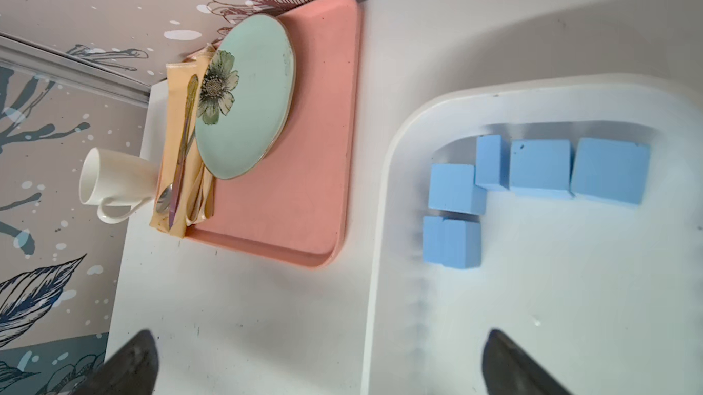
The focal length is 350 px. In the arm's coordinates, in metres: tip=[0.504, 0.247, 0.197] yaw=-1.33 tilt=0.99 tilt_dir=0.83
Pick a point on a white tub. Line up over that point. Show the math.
White tub: pixel (385, 220)
Where the gripper would land: (501, 303)
Error right in the picture ≈ -0.047 m
Error up in the picture ≈ 0.049 m
Picture right, in the arm's axes = (cos(yaw), sin(yaw)) = (cos(-1.33), sin(-1.33)) = (0.238, -0.971)
Picture up, in the arm's axes = (-sin(yaw), cos(yaw)) = (0.971, 0.238)
Move = error right * picture right + error up * picture up = -0.047 * (0.238, -0.971) + 0.049 * (0.971, 0.238) = (0.036, 0.057) m
Target = tip + move = (0.504, 0.247) + (0.036, 0.057) = (0.540, 0.304) m
Distance to move = sqrt(0.036^2 + 0.057^2) = 0.067 m
Lined up to begin with (within 0.02 m)? 0.067 >= 0.02, so no
